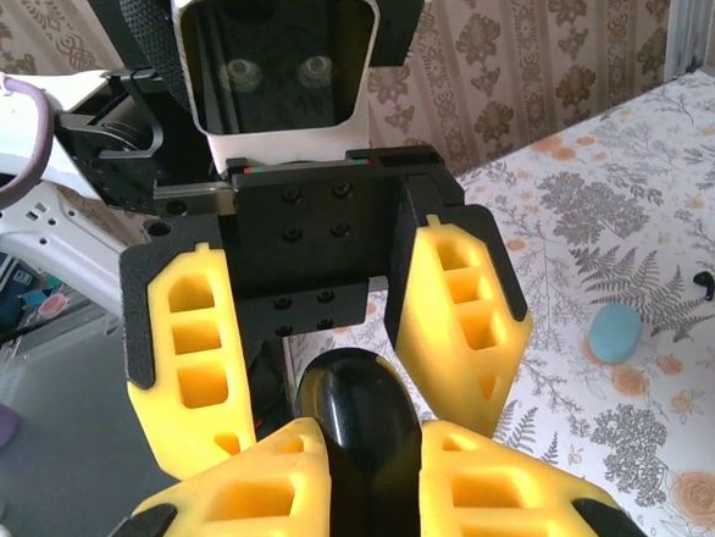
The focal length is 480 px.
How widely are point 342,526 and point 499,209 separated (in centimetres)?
61.8

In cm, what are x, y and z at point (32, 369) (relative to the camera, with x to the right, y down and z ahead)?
(-53.2, 16.5, 78.2)

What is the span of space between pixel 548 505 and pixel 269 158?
0.401 ft

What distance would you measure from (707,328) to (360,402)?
1.592 ft

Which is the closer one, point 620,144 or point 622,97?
point 620,144

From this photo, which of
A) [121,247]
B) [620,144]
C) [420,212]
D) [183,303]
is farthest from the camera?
[620,144]

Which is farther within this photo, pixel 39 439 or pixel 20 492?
pixel 39 439

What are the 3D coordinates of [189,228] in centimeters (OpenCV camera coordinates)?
(-4.5, -1.1, 12.8)

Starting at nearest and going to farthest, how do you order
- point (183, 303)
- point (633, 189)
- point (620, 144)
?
point (183, 303) < point (633, 189) < point (620, 144)

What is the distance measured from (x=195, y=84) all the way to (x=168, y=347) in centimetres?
6.0

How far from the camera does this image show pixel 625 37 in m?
0.721

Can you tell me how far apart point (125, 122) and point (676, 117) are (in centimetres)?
70.9

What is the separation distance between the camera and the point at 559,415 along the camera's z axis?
438 millimetres

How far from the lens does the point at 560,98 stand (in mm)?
766

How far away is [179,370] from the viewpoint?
0.353 ft

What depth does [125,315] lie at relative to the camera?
112 mm

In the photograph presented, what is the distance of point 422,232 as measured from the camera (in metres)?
0.137

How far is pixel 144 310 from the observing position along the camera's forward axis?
11.3 cm

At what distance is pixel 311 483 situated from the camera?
6.9cm

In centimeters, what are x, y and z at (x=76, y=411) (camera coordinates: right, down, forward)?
(-39.6, 20.2, 67.3)

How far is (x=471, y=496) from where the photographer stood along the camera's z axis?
0.072m

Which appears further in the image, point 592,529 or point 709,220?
point 709,220

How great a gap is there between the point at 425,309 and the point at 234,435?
0.061 m
